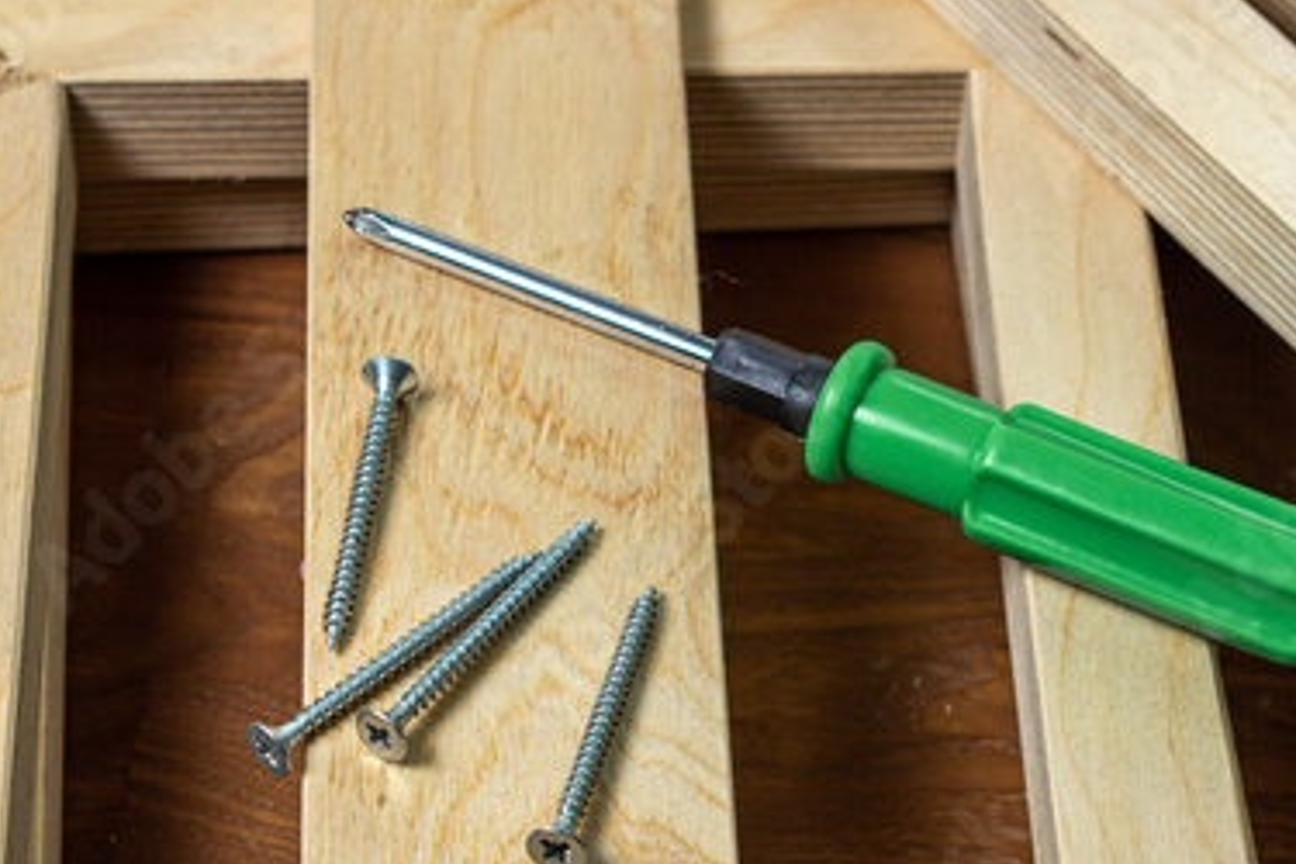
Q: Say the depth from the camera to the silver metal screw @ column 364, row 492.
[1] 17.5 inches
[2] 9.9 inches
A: 1
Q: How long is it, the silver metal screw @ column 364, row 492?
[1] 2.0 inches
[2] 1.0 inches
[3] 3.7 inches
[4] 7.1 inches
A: 1
